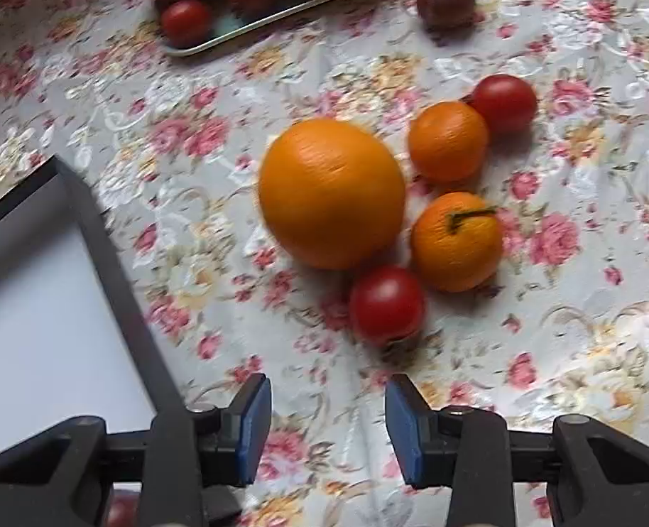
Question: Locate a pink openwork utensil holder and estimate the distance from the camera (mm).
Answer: pink openwork utensil holder not visible

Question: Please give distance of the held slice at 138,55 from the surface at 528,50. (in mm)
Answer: not in this picture

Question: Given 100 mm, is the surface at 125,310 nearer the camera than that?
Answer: no

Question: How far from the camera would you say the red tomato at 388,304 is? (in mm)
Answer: around 221 mm

